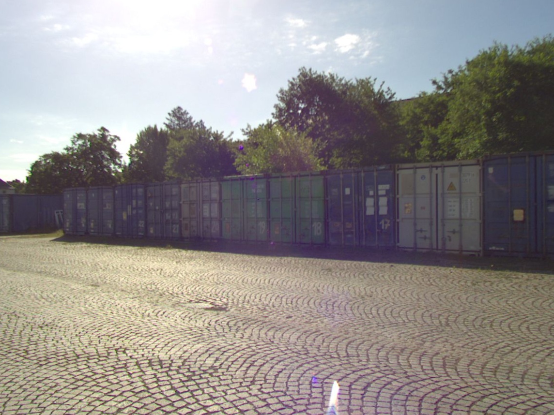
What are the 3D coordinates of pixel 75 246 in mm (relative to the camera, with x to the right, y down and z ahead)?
(-8359, 1576, 19691)

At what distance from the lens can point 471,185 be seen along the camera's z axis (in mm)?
13205

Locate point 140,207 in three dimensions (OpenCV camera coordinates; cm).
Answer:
(-640, -2, 2230)

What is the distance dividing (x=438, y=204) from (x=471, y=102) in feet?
79.7

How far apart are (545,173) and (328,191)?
6.21 m

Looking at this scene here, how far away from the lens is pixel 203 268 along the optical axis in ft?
40.1

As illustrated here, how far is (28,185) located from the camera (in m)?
67.1

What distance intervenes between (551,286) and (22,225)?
3187 centimetres

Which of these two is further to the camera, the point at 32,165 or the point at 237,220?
the point at 32,165

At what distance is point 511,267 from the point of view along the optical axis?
11093 mm

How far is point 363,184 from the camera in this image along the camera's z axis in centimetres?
1517

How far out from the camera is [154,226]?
21.7 meters

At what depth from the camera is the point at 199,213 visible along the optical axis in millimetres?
19789

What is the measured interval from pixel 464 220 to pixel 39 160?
68.2 metres

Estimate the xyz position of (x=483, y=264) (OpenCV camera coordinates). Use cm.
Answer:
(493, 133, 1176)

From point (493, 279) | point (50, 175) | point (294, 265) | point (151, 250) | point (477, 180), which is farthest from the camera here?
point (50, 175)

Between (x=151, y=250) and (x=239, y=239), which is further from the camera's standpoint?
(x=239, y=239)

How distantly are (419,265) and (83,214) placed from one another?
64.0ft

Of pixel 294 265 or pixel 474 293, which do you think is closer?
pixel 474 293

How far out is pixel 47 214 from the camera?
33121 mm

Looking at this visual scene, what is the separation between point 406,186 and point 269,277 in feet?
19.4

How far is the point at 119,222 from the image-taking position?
23.3 meters

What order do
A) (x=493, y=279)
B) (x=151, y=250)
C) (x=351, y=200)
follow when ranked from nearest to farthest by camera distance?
1. (x=493, y=279)
2. (x=351, y=200)
3. (x=151, y=250)
